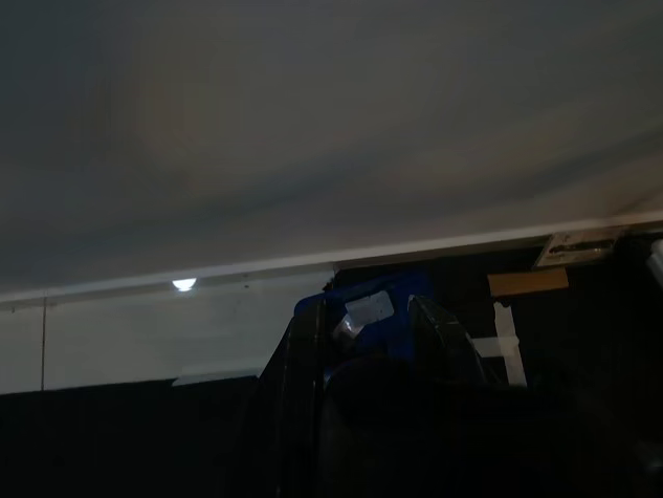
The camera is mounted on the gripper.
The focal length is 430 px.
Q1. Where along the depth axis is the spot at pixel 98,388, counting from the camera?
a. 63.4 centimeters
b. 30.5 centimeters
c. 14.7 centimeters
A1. a

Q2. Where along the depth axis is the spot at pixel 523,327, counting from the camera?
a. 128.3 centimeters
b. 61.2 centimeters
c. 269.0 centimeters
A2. b

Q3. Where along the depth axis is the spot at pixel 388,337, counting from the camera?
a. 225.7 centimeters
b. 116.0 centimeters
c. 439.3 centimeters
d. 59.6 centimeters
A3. d

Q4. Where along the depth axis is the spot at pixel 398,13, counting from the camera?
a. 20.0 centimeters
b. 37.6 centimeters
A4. a

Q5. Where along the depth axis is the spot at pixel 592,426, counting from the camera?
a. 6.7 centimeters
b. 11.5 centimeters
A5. a

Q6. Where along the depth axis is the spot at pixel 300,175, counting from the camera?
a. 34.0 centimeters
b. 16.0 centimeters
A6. a

